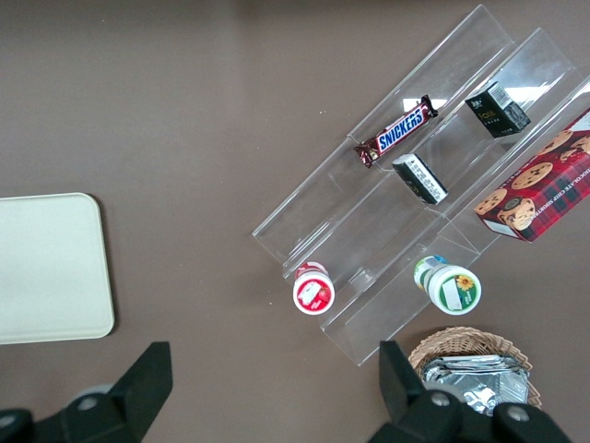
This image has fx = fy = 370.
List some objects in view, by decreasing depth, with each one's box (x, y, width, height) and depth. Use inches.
1. clear plastic tray: [254, 7, 328, 358]; 24.4 in
2. wicker basket: [408, 327, 134, 82]; 24.4 in
3. chocolate bar: [354, 95, 84, 73]; 20.6 in
4. small black box: [466, 82, 65, 56]; 18.0 in
5. chocolate bar: [393, 154, 55, 50]; 18.0 in
6. white tub red label: [296, 279, 37, 35]; 17.1 in
7. white tub green label: [439, 275, 41, 36]; 15.0 in

